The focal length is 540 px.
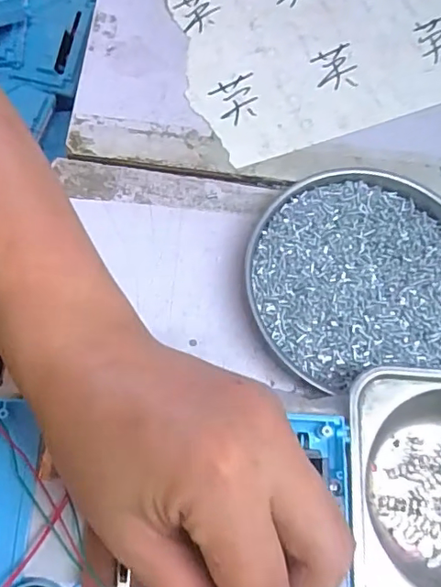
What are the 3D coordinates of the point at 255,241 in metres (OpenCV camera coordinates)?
(0.020, -0.030, 0.311)

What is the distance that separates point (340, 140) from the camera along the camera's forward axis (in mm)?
353

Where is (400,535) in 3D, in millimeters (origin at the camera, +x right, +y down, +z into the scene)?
(92, 124, 274)

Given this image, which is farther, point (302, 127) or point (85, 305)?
point (302, 127)

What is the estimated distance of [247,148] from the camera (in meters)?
0.344

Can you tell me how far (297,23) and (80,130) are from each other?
170 millimetres

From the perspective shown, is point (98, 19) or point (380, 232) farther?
point (98, 19)

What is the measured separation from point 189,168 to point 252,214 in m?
0.049

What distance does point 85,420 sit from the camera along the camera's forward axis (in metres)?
0.174

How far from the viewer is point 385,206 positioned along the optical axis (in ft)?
1.089

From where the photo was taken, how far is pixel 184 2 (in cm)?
38.1

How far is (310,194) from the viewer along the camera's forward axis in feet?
1.056

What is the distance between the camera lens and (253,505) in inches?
6.16

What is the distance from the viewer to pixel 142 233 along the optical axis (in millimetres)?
330

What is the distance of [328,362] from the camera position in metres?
0.297

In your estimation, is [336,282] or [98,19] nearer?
[336,282]

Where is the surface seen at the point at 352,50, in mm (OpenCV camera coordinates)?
(89, -164, 374)

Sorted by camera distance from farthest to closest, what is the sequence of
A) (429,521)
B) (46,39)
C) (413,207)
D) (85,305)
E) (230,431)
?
1. (46,39)
2. (413,207)
3. (429,521)
4. (85,305)
5. (230,431)

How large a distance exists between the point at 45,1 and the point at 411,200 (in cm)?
61.9

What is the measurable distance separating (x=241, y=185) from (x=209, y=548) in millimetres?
236

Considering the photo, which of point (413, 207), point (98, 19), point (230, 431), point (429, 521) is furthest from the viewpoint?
point (98, 19)

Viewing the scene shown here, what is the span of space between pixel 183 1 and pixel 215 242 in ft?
0.591

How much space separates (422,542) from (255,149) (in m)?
0.243
